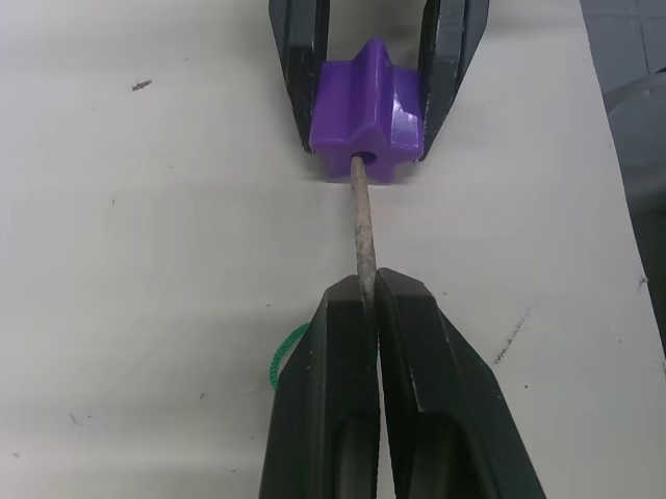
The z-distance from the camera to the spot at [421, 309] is 7.5 centimeters.
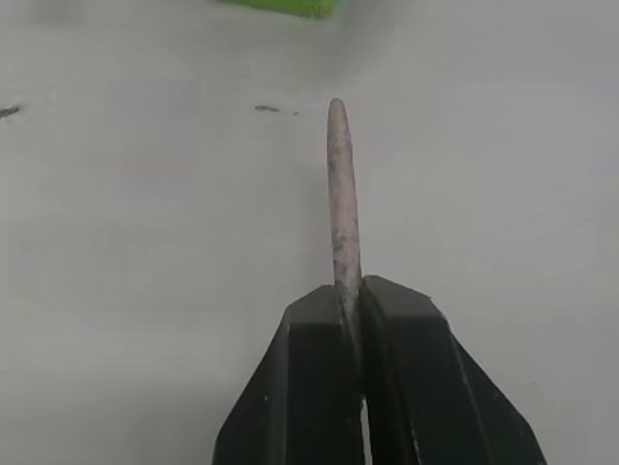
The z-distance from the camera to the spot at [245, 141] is 13.1 centimeters.
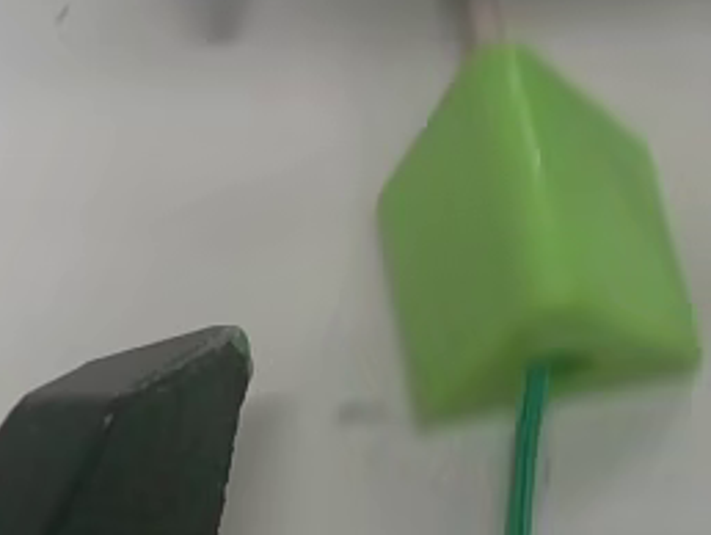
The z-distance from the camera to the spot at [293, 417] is 11.7 centimeters.
